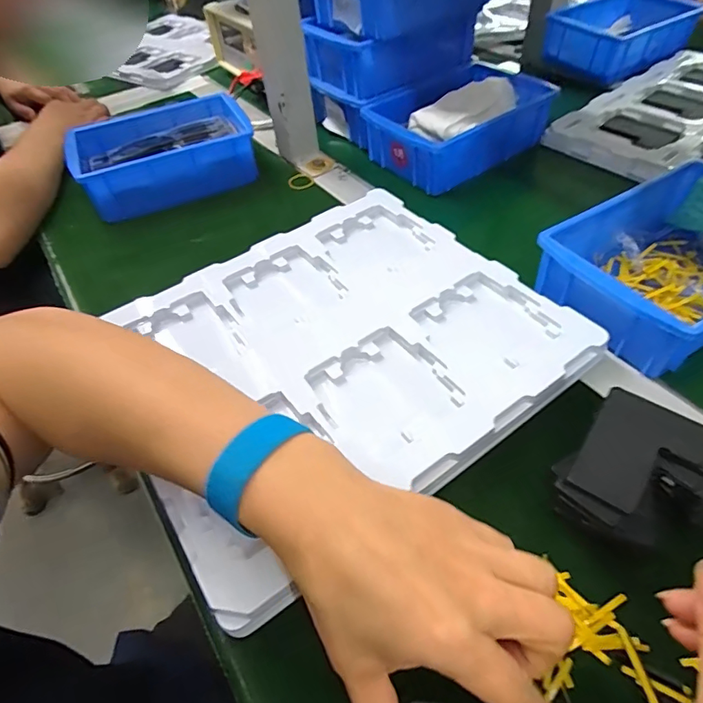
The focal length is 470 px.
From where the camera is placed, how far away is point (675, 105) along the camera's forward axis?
0.61 metres

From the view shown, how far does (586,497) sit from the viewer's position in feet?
0.82

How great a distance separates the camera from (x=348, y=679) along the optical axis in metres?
0.20

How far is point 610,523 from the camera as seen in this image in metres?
0.24

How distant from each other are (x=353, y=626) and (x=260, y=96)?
744mm

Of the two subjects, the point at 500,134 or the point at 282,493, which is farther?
the point at 500,134

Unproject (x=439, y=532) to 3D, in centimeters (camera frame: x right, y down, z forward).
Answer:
(4.0, 8.3, 21.6)

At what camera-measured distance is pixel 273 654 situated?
0.25m

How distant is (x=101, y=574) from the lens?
1057 mm

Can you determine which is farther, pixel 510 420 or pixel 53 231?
pixel 53 231

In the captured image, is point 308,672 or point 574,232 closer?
point 308,672

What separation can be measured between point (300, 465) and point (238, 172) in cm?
45.4

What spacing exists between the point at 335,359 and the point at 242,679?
8.04 inches

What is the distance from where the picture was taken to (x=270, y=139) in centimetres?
67.6

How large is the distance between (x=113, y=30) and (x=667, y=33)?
899mm

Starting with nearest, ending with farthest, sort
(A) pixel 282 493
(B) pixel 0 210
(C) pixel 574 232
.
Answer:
(A) pixel 282 493
(C) pixel 574 232
(B) pixel 0 210

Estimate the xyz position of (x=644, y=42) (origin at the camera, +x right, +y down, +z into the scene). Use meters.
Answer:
(0.412, -0.434, 0.659)

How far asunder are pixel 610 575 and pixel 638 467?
0.07m

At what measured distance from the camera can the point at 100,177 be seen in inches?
19.44

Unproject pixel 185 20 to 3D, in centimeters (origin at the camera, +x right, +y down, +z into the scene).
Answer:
(-35.1, -69.7, 98.8)

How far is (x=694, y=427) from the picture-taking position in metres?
0.27

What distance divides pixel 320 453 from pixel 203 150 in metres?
0.43

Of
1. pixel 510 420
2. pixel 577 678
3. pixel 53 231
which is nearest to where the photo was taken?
pixel 577 678
